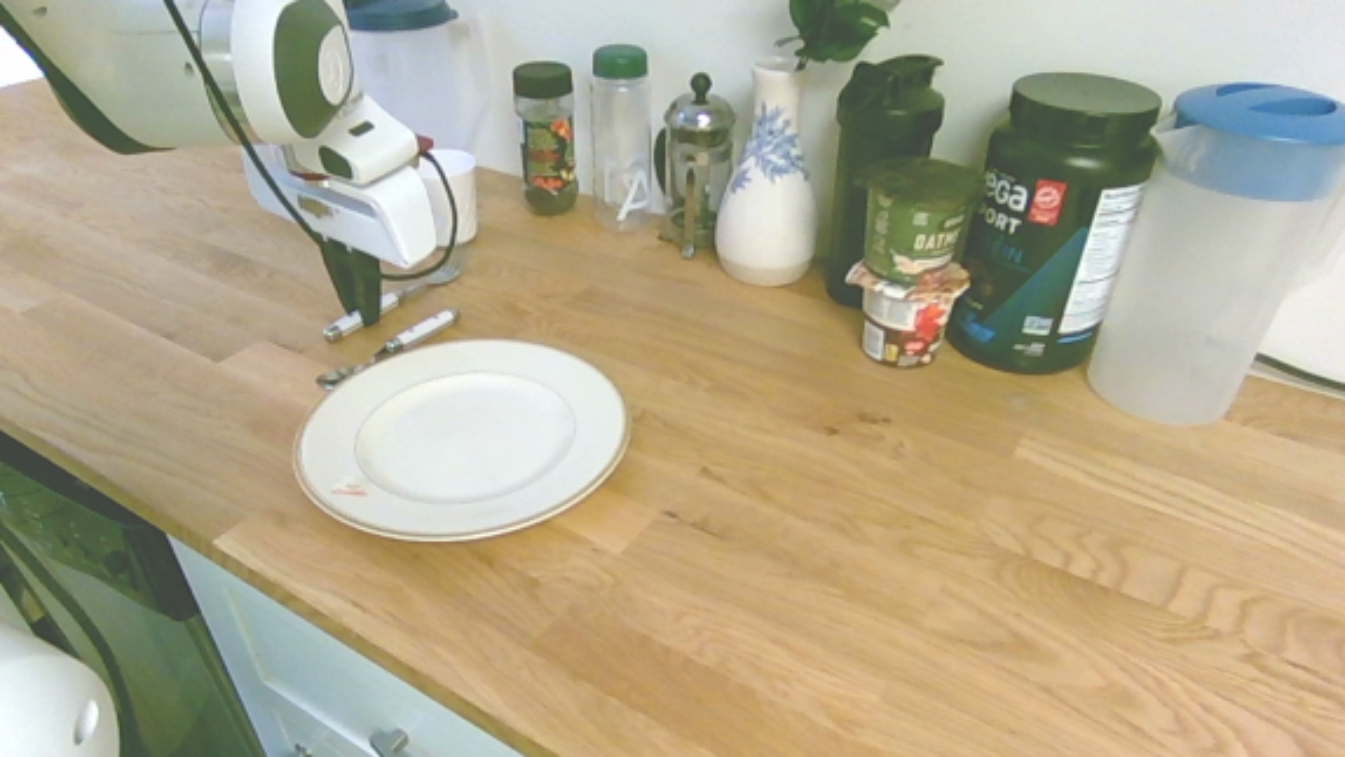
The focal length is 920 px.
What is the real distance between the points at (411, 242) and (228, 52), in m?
0.200
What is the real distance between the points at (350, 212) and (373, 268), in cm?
7.8
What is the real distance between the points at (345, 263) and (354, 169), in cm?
14.2
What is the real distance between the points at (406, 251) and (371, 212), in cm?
4.2
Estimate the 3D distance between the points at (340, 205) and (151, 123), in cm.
17.3
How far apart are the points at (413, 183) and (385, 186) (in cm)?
2.5
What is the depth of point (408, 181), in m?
0.734
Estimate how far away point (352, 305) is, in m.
0.865
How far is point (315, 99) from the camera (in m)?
0.613
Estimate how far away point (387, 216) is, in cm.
72.4
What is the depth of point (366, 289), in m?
0.837
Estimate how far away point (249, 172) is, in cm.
81.4
